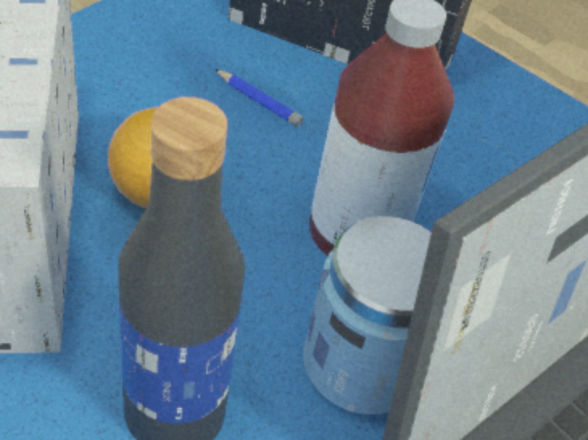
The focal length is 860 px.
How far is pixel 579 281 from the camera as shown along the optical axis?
475 mm

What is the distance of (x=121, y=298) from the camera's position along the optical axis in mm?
404

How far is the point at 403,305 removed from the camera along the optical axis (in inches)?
17.61

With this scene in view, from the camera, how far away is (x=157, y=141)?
32.8 centimetres

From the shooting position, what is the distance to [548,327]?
1.603 feet

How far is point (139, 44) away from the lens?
2.348ft

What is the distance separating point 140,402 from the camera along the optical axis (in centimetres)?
45.4

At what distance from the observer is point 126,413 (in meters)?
0.486

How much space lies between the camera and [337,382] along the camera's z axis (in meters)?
0.503
